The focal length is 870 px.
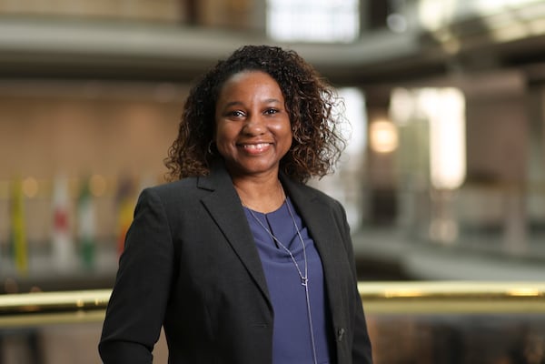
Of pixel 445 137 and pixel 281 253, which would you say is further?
pixel 445 137

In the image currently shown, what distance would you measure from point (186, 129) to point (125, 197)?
1340 cm

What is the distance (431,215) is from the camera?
13.7 m

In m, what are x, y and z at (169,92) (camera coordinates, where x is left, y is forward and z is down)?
(2.39, 20.14, -2.08)

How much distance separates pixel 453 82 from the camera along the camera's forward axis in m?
20.2

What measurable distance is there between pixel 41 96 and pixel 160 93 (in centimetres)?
269

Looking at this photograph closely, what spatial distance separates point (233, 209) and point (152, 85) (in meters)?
17.7

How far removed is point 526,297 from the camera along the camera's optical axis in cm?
331

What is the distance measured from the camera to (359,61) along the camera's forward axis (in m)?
18.7

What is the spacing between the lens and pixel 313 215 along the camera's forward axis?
2203 millimetres

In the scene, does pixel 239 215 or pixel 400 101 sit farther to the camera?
pixel 400 101

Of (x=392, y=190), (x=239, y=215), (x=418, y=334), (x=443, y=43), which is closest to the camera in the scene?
(x=239, y=215)

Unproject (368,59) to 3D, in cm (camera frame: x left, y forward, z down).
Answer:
(-205, 1852, -261)

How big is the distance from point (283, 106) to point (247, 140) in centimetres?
14

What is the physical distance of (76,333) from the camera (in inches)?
119

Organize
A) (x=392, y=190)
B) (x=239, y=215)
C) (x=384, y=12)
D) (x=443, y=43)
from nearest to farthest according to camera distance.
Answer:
1. (x=239, y=215)
2. (x=443, y=43)
3. (x=392, y=190)
4. (x=384, y=12)

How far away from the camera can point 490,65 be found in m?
15.2

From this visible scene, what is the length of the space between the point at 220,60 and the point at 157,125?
18195mm

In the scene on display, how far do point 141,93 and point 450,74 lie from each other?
23.0 feet

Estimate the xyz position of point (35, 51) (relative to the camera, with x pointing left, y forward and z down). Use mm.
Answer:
(4386, 16078, -2416)

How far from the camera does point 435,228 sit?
1362cm

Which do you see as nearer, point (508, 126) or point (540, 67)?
point (540, 67)

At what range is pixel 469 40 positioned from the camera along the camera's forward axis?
13.7 meters
